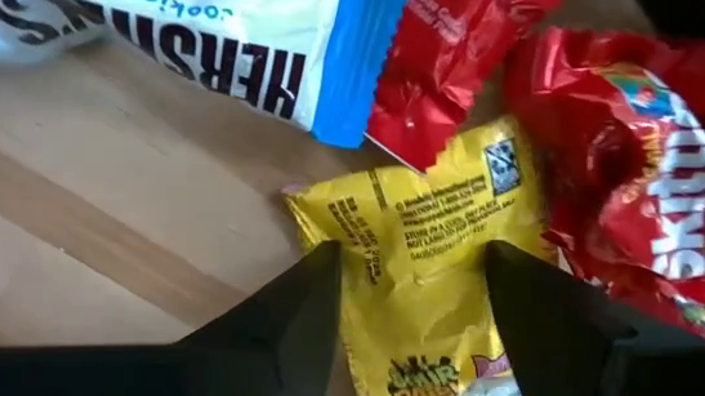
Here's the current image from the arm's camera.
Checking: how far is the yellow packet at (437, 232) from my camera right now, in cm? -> 9.5 cm
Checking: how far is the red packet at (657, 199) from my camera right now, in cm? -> 8.6 cm
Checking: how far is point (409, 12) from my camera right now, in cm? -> 7.8 cm
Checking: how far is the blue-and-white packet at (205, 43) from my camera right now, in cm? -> 6.9 cm
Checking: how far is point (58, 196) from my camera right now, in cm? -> 10.1 cm
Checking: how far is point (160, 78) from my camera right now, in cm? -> 9.2 cm
